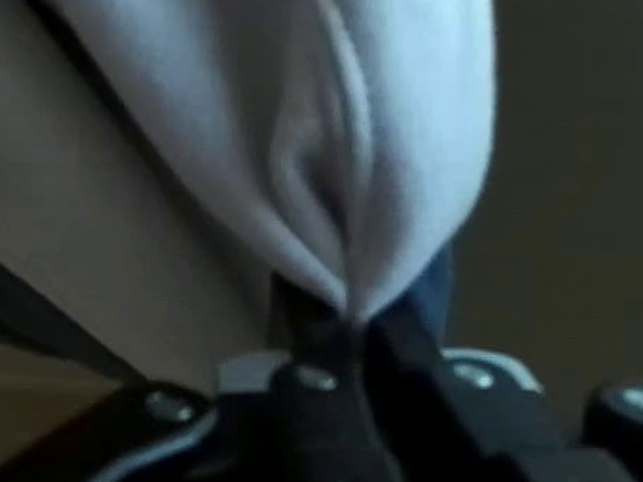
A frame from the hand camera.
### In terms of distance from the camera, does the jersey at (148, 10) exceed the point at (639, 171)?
No.

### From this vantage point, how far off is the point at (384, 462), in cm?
It's about 10.7 cm away.

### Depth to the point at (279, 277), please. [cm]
It's roughly 16.0 cm from the lens.

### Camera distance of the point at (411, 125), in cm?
Maybe 14.2 cm.

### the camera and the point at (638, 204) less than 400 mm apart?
No.

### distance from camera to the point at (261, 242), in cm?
I'd estimate 14.7 cm.

